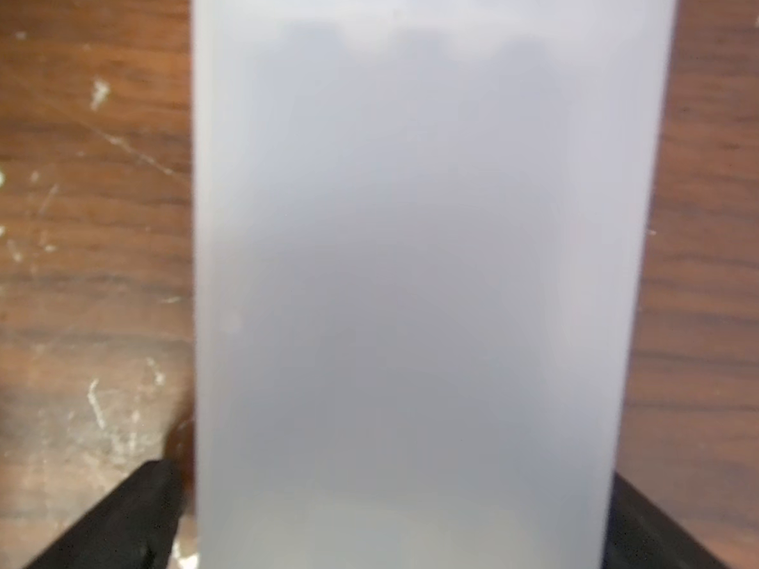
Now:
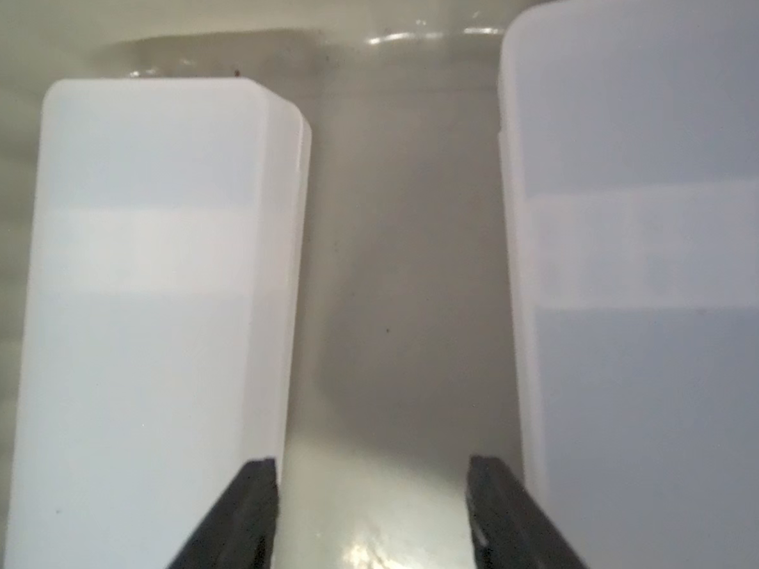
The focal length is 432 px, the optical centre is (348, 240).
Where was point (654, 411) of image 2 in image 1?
out of view
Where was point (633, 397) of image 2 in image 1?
out of view
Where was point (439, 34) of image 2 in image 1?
out of view
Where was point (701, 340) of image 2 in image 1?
out of view
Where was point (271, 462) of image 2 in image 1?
moved
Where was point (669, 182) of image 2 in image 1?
out of view
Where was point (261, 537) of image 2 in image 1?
on the gripper
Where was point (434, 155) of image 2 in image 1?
out of view
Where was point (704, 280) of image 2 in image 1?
out of view
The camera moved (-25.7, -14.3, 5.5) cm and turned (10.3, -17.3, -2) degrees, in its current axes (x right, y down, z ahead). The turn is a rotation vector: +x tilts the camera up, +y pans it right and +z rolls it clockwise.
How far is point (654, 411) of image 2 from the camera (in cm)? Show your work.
Same point in image 1: out of view, so can't triangulate
Depth by eye ≈ 9.8 cm
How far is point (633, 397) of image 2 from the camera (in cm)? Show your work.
Same point in image 1: out of view, so can't triangulate
Depth by eye ≈ 9.9 cm
